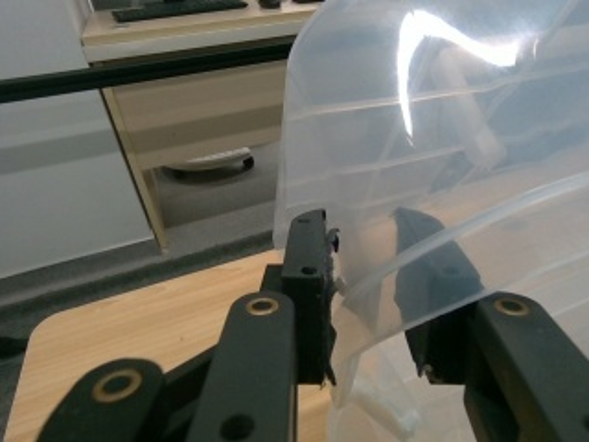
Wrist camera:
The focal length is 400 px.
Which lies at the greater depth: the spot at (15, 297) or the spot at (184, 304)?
the spot at (15, 297)
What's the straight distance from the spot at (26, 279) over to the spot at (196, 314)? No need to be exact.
1.2 m
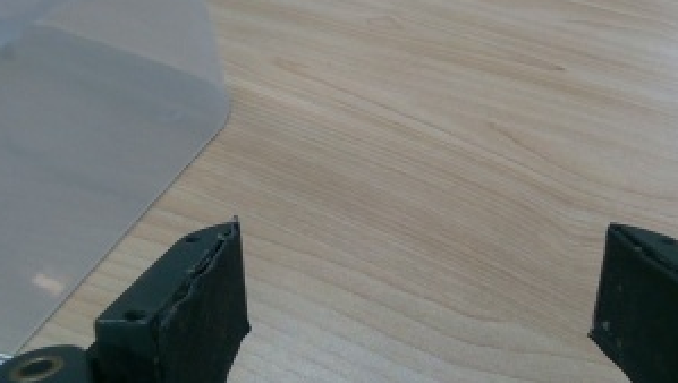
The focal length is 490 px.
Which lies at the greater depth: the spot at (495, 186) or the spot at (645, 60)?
the spot at (645, 60)
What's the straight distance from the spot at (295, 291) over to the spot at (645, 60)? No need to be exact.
0.2 m
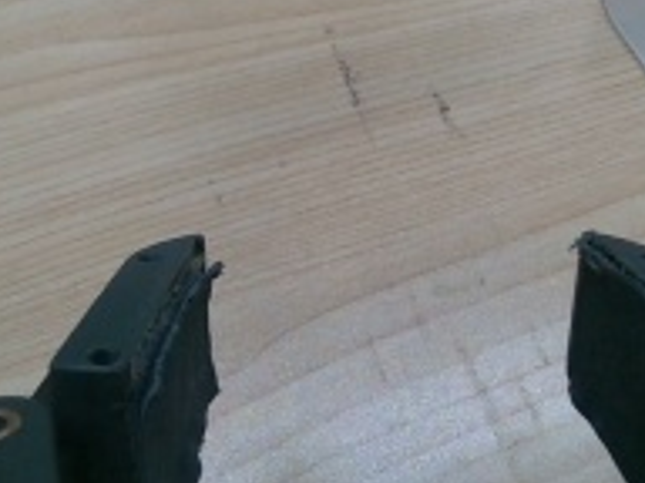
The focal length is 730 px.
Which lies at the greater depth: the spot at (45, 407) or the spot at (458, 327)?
the spot at (458, 327)
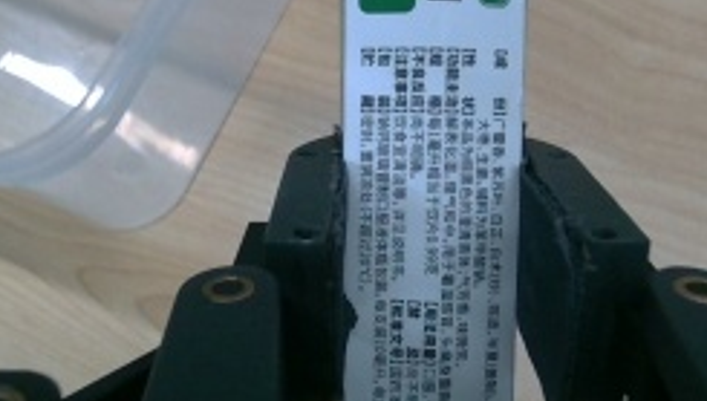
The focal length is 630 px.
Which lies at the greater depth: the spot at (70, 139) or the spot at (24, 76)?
the spot at (24, 76)
